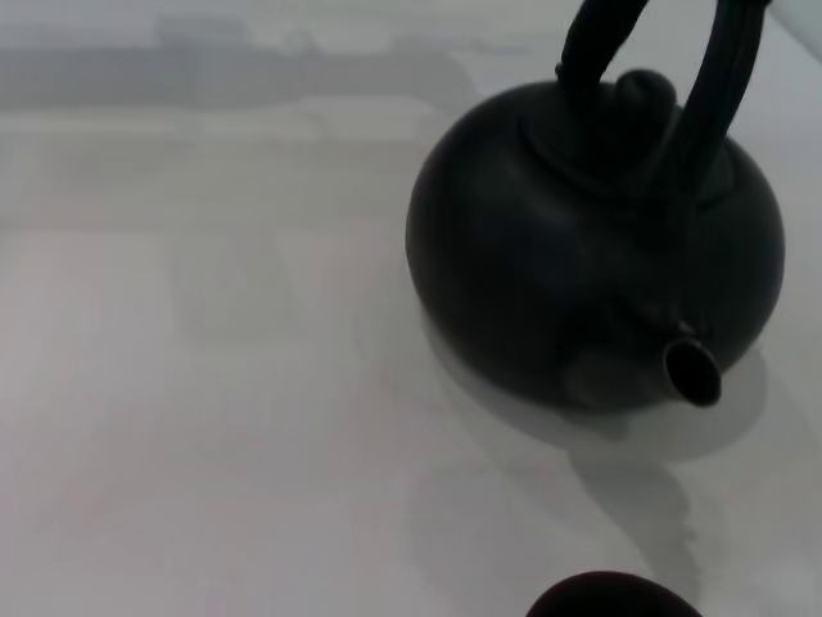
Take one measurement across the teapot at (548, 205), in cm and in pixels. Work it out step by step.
True size: about 12.2 cm
Edge pixels: (410, 205), (777, 205)
Apparent size = 777 - 410 = 367 px
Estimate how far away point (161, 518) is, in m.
0.229
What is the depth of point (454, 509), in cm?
24.6
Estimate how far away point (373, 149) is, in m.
0.383
